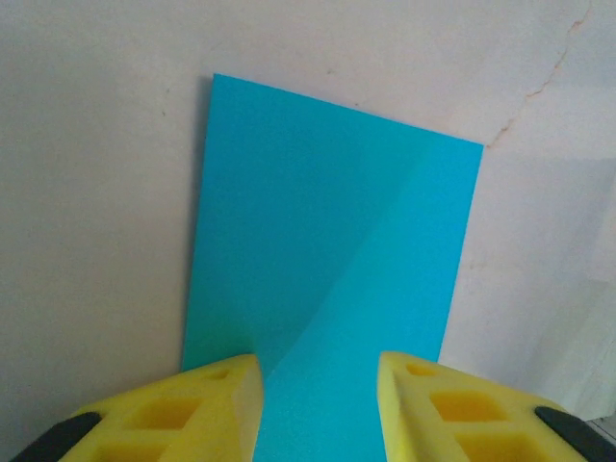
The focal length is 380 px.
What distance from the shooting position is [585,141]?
17.6 centimetres

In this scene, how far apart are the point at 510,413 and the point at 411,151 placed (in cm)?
6.9

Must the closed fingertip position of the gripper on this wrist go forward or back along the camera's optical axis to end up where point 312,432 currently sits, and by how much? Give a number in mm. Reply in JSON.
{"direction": "forward", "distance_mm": 18}

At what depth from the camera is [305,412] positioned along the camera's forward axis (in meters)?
0.108

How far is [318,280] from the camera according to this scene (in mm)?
98

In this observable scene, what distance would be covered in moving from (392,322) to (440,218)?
0.037 m

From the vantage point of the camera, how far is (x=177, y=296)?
3.03 inches

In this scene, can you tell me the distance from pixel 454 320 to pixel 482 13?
0.104 meters

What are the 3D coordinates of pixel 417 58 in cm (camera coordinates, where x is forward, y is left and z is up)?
(10.0, -2.9, 4.6)

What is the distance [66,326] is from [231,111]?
50mm

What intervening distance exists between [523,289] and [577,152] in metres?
0.068

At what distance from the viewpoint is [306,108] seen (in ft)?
0.275

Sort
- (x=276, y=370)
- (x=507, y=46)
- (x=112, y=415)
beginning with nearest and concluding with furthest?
(x=112, y=415) → (x=276, y=370) → (x=507, y=46)

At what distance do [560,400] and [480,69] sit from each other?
0.244 metres

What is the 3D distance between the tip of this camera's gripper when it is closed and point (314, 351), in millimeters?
11

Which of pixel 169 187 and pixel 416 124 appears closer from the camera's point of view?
pixel 169 187

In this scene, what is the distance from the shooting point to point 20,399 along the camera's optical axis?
65 mm

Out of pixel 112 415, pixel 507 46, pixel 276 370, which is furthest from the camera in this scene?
pixel 507 46

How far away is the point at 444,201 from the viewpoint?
122 mm

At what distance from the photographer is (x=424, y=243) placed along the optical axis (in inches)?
4.77

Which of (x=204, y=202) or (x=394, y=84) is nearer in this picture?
(x=204, y=202)

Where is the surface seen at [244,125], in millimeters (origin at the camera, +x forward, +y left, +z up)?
(76, 13, 21)

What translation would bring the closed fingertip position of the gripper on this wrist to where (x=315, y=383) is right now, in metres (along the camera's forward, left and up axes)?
(0.014, 0.000, -0.009)

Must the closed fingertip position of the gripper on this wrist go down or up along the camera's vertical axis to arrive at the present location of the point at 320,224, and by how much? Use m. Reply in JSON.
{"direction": "up", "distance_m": 0.036}

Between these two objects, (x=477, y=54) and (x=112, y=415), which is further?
(x=477, y=54)

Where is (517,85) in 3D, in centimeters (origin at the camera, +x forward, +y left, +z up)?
(13.1, -7.3, 5.1)

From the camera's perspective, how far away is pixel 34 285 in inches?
2.44
